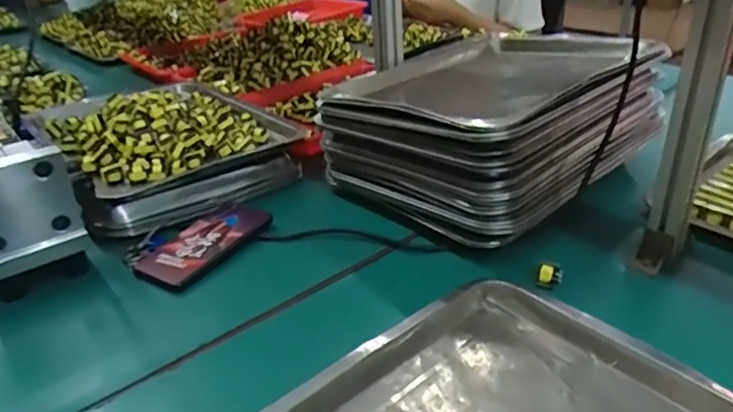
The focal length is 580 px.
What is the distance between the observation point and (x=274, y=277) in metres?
0.616

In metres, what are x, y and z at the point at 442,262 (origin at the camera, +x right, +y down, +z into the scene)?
(0.084, 0.063, 0.641)

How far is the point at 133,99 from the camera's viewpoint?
85.1cm

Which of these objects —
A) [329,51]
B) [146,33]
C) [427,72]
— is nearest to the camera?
[427,72]

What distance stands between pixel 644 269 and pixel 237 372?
1.397ft

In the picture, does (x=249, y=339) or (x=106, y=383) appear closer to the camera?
(x=106, y=383)

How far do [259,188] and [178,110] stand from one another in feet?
0.569

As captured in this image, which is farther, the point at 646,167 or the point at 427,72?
the point at 427,72

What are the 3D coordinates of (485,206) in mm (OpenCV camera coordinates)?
(122, 0, 597)

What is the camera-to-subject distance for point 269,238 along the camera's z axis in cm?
68.7

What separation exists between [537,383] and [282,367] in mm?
223

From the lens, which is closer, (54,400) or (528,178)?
(54,400)

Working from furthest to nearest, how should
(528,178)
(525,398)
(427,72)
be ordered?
1. (427,72)
2. (528,178)
3. (525,398)

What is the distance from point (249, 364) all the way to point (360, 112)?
1.021 ft

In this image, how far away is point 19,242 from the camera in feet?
1.908

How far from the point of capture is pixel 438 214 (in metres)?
0.652

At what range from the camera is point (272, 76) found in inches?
46.64

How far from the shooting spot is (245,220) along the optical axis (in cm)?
69.8

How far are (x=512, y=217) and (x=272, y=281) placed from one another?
10.14 inches

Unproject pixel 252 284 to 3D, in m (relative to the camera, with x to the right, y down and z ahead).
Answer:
(-0.119, 0.082, 0.609)

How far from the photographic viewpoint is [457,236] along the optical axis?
632 mm

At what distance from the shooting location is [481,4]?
157.3 cm

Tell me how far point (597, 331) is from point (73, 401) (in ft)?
1.427
